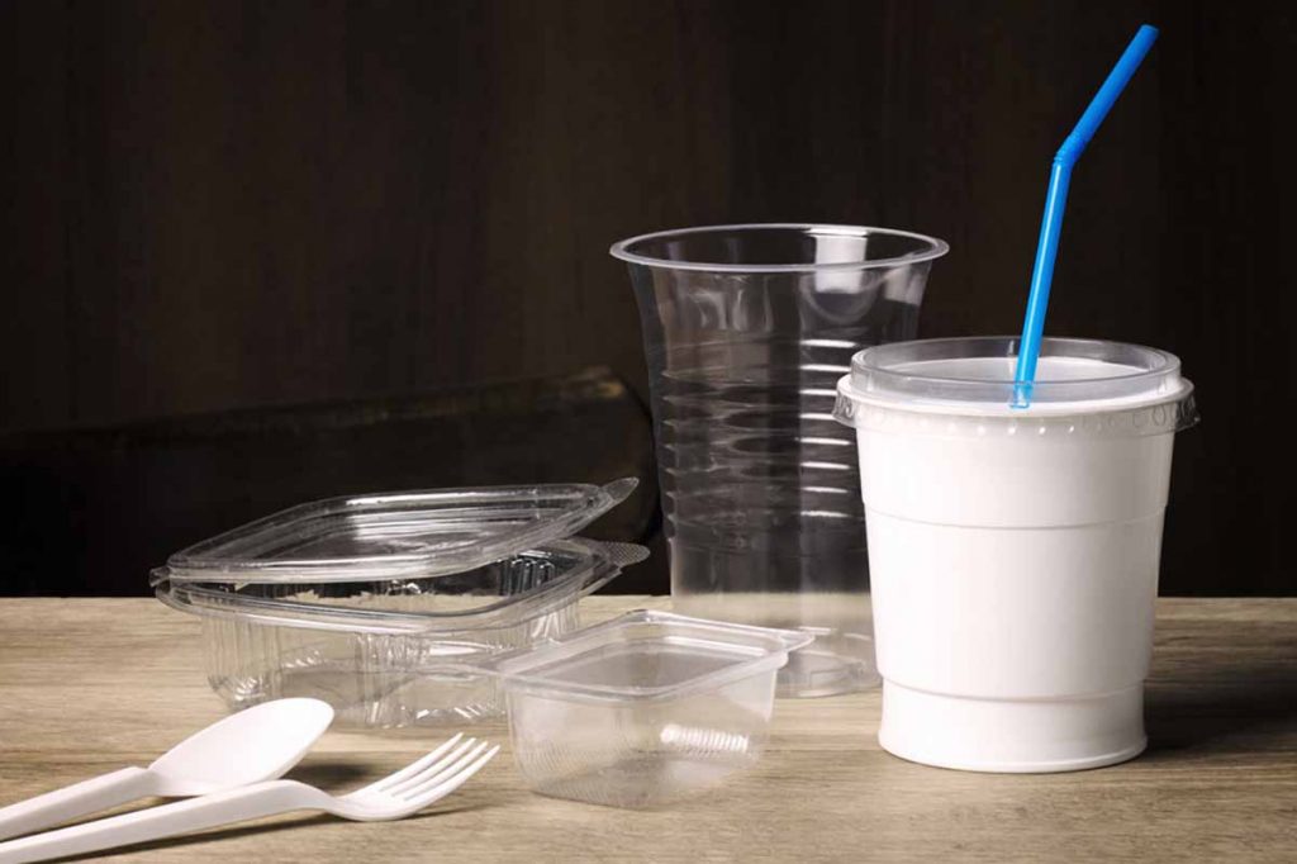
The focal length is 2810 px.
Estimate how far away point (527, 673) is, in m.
0.74
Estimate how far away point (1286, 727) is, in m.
0.77
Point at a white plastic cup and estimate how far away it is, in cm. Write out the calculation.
Pixel: (1015, 544)
Edges: (1015, 341), (1015, 769)
Size in pixels = 769 − 341 = 428 px
Physical size ≈ 11.1 cm
Depth = focal length × physical size ÷ size in pixels = 2810 × 11.1 ÷ 428 = 72.9 cm
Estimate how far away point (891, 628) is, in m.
0.74
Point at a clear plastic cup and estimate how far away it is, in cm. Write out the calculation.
Pixel: (771, 423)
Edges: (764, 224), (779, 692)
Size in pixels = √((779 − 764)² + (692 − 224)²) = 468 px
Physical size ≈ 13.4 cm
Depth = focal length × physical size ÷ size in pixels = 2810 × 13.4 ÷ 468 = 80.5 cm
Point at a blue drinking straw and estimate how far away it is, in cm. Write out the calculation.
Pixel: (1058, 207)
Edges: (1011, 403), (1140, 28)
Size in pixels = √((1140 − 1011)² + (403 − 28)²) = 397 px
Physical size ≈ 10.3 cm
Depth = focal length × physical size ÷ size in pixels = 2810 × 10.3 ÷ 397 = 72.9 cm
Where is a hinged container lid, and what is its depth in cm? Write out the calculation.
Pixel: (394, 536)
Edges: (157, 571), (632, 489)
Size in pixels = √((632 − 157)² + (571 − 489)²) = 482 px
Physical size ≈ 14.2 cm
Depth = focal length × physical size ÷ size in pixels = 2810 × 14.2 ÷ 482 = 82.8 cm
